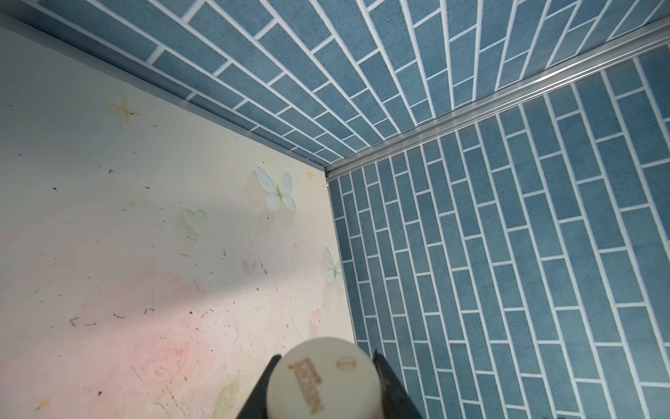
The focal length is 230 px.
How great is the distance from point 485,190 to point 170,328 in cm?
63.0

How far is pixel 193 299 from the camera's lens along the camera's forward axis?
0.292 m

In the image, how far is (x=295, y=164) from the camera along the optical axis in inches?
21.42

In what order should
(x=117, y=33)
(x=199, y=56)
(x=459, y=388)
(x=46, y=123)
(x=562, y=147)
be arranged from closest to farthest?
(x=46, y=123) < (x=117, y=33) < (x=199, y=56) < (x=562, y=147) < (x=459, y=388)

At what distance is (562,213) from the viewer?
466 mm

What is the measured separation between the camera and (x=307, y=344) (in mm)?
85

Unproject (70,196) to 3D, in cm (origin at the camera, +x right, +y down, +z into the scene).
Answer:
(-23.7, -3.0, 21.8)

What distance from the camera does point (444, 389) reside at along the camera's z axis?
568mm

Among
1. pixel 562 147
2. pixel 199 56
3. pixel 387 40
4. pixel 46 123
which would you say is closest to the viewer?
pixel 46 123

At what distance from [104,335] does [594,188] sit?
2.518 feet

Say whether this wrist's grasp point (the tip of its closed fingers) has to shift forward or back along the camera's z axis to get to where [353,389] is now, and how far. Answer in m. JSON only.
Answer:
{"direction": "back", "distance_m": 0.023}

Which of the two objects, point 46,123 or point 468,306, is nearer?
point 46,123

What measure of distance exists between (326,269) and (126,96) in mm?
446

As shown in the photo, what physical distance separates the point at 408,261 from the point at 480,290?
0.168m

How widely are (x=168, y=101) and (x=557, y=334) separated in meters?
0.782

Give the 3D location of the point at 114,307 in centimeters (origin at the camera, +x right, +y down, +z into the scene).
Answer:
(-20.6, 7.0, 22.8)

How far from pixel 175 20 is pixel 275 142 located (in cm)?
28.2

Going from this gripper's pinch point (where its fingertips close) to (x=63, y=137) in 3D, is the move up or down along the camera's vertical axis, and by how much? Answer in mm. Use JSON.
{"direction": "up", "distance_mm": 133}

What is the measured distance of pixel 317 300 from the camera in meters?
0.513

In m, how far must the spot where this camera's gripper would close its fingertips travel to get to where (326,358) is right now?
0.018

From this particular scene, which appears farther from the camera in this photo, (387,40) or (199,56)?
(387,40)

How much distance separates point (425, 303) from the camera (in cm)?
59.5

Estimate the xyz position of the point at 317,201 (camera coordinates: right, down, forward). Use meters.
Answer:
(-0.024, -0.063, 0.595)

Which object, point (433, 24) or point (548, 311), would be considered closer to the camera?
point (433, 24)

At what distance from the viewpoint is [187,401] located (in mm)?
264

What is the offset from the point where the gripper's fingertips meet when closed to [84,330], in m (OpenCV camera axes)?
(-0.213, 0.032, 0.113)

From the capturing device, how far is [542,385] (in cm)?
47.7
